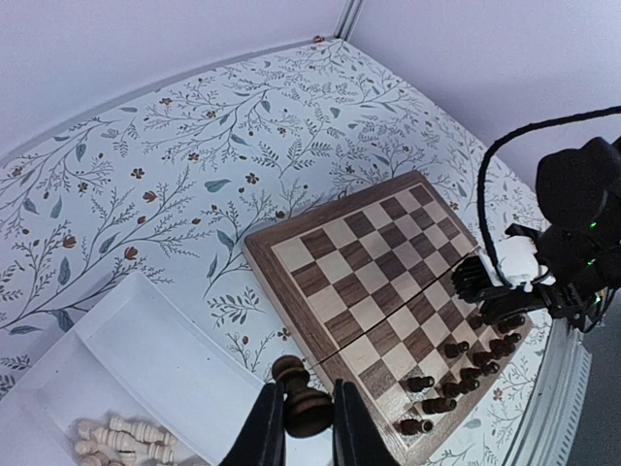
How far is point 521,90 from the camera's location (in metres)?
0.557

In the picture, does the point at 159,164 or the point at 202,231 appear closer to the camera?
the point at 202,231

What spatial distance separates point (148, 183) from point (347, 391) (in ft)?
1.149

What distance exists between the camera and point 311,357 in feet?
0.939

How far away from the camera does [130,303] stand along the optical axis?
274 millimetres

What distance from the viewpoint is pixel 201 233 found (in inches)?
13.45

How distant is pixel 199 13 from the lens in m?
0.434

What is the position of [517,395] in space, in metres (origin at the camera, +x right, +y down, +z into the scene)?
(0.275, 0.219, 0.335)

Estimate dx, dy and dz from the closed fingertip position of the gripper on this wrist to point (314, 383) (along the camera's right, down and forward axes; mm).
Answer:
(7, 95, 197)

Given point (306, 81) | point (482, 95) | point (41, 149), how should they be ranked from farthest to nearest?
point (482, 95)
point (306, 81)
point (41, 149)

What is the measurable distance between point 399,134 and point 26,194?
571 mm

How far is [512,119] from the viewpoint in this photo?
604 millimetres

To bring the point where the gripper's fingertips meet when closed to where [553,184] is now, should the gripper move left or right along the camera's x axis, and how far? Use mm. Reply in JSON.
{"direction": "right", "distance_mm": 175}

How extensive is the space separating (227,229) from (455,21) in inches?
25.41

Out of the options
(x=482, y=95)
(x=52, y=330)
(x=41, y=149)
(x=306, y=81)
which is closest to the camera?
(x=52, y=330)

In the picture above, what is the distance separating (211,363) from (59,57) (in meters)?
0.418

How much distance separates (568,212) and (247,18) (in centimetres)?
58.3

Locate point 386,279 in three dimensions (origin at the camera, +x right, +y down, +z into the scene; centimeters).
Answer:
(8.5, 5.4, 34.7)

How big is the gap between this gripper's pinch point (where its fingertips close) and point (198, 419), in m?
0.207

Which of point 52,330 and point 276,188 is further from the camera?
point 276,188

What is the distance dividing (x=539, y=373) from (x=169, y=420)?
469 mm

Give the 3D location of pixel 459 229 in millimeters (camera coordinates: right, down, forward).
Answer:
(209, 2, 425)

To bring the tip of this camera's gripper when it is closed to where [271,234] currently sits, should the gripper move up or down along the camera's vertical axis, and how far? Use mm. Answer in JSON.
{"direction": "up", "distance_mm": 46}

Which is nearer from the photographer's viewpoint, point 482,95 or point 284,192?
point 284,192

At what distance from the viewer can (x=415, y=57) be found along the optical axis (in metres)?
0.686

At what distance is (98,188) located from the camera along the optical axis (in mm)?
331

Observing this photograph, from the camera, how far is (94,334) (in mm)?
248
